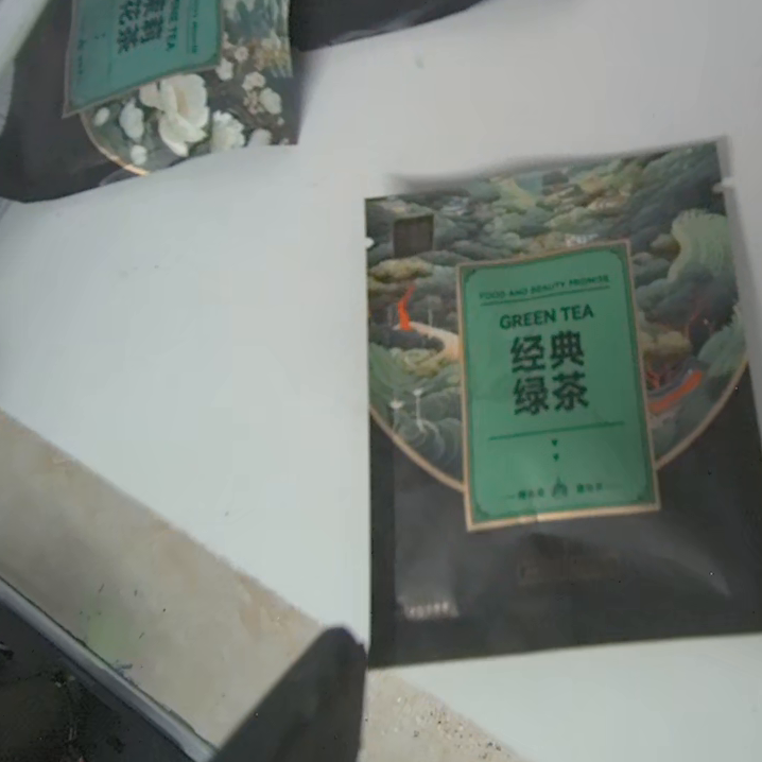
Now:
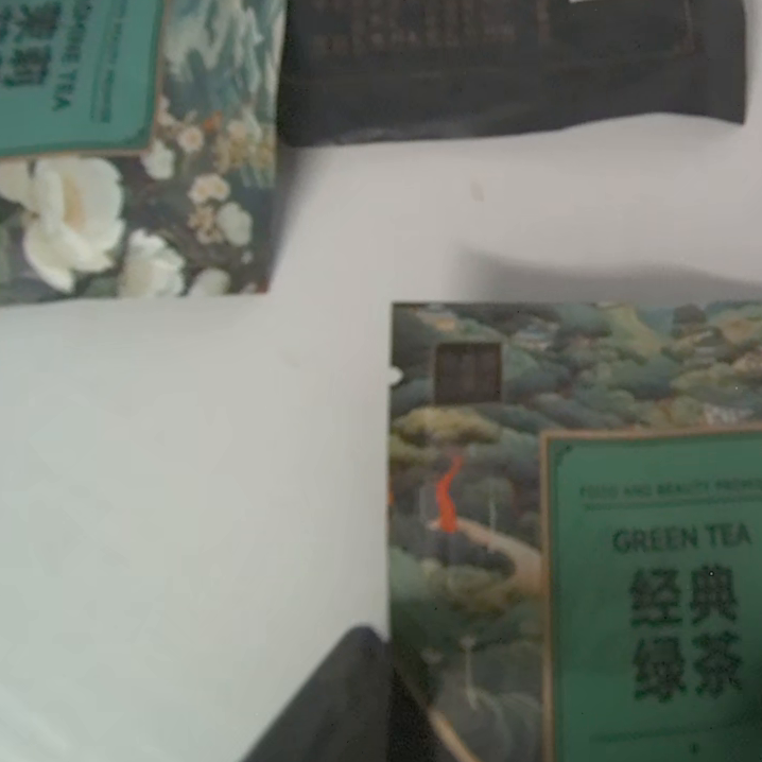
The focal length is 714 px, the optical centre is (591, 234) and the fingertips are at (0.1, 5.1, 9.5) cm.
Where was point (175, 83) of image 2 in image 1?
[231, 23]
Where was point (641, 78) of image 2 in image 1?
out of view
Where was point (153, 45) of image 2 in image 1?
[217, 2]
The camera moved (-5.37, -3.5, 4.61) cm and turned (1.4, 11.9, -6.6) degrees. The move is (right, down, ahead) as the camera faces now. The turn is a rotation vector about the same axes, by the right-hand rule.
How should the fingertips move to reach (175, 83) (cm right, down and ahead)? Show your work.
In image 1: (231, 23)
Lens distortion: small, but non-square pixels can throw off triangulation
Estimated depth ≈ 11.1 cm
Right of the camera ≈ -6.5 cm
Down from the camera ≈ -2.2 cm
From the fingertips = (right, down, depth) - fingertips = (-6.5, -2.2, 11.1) - (0.1, 5.1, 9.5) = (-6.6, -7.3, 1.6) cm
Would closing now pinch that exact spot? no
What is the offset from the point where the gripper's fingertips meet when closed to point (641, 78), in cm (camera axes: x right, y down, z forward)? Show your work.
In image 1: out of view, so can't triangulate
Estimated depth ≈ 11.8 cm
Right of the camera ≈ 0.8 cm
Down from the camera ≈ -2.4 cm
From the fingertips = (right, down, depth) - fingertips = (0.8, -2.4, 11.8) - (0.1, 5.1, 9.5) = (0.7, -7.5, 2.3) cm
Would closing now pinch that exact spot? no
